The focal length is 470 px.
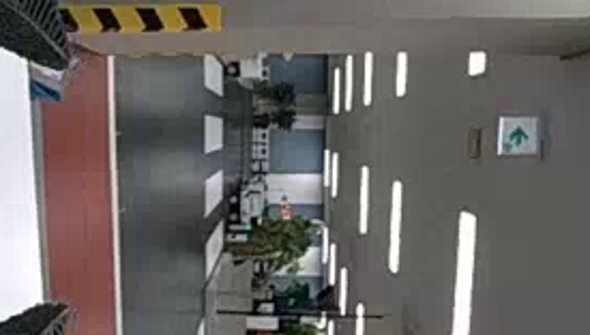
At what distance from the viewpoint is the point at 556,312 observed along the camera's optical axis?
9.138 feet

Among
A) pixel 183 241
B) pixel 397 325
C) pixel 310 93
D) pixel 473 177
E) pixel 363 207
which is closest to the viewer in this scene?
pixel 473 177

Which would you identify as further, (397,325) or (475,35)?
(397,325)

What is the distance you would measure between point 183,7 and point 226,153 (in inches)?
265.76

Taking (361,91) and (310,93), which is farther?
(310,93)

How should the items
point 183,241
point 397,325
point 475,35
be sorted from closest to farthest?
1. point 475,35
2. point 183,241
3. point 397,325

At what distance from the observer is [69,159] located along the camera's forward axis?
2347 millimetres

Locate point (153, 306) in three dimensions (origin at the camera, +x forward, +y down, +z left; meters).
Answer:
(3.826, 1.181, 1.210)

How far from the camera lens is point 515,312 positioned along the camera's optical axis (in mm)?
3243

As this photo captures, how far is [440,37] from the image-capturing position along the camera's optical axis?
2325 millimetres

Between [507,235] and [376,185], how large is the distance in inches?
170.60

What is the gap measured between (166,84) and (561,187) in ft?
10.578

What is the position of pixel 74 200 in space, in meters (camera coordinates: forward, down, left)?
(2.407, 0.179, 1.197)

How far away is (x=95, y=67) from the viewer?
2632 mm

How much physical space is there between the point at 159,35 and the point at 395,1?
106.2 centimetres

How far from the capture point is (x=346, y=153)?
10310 millimetres

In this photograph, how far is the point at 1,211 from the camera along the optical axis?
1.302 feet

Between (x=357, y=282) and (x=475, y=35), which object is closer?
(x=475, y=35)

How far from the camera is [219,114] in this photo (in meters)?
7.823

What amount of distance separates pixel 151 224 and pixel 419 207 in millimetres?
3119

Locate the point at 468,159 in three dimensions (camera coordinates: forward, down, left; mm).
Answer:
(4102, -60, -1466)

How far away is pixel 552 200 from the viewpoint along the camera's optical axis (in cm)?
287.4

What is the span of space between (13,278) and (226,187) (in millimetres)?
8353
